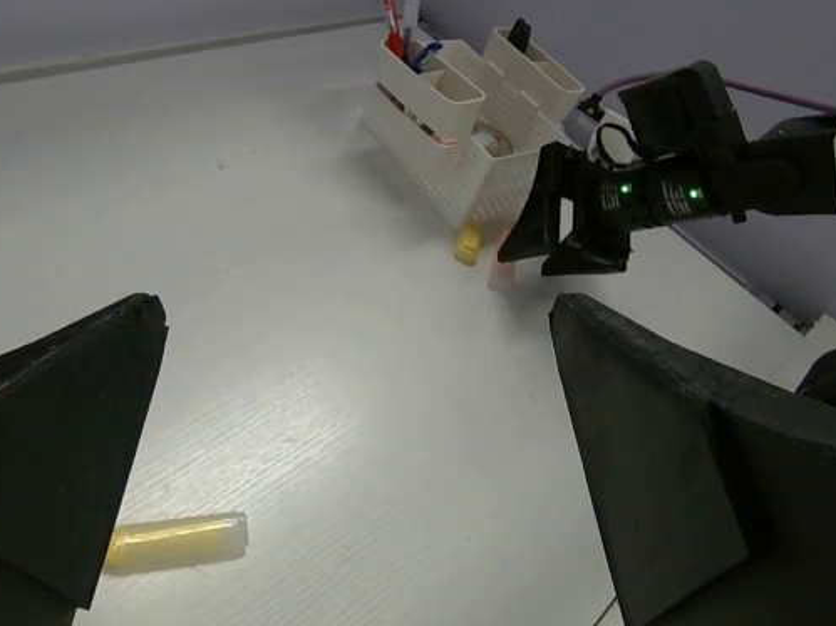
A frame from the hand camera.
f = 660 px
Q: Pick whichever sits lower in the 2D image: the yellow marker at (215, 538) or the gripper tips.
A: In the 2D image, the yellow marker at (215, 538) appears lower than the gripper tips.
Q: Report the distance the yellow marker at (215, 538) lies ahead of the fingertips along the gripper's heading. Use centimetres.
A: About 3 centimetres along the axis.
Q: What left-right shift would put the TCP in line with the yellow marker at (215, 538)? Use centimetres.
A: I'd say 10 centimetres to the left.
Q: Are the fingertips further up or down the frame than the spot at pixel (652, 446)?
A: In the frame, the fingertips appear further up.
